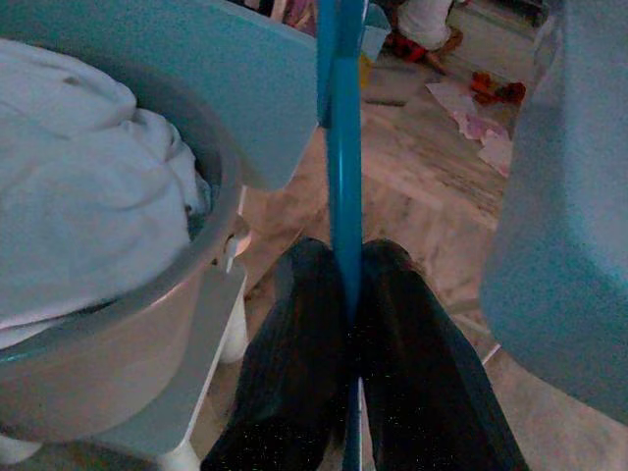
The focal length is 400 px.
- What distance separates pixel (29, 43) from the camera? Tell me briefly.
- Measured from the camera, pixel (29, 43) is 354 millimeters away.
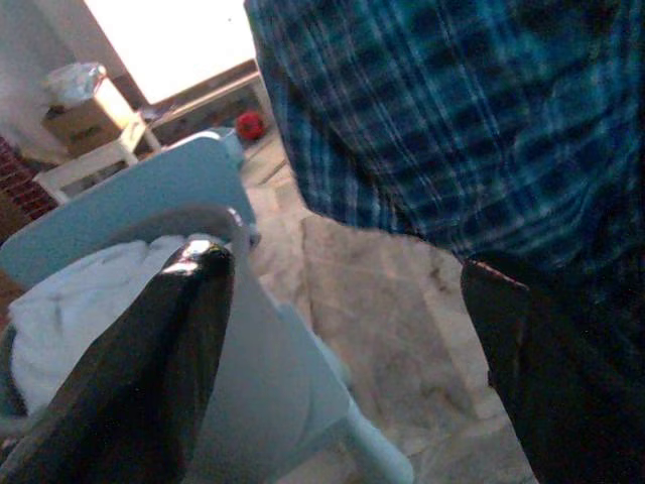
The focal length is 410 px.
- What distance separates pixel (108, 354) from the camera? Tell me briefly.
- Measured from the camera, pixel (108, 354) is 60 millimeters away.
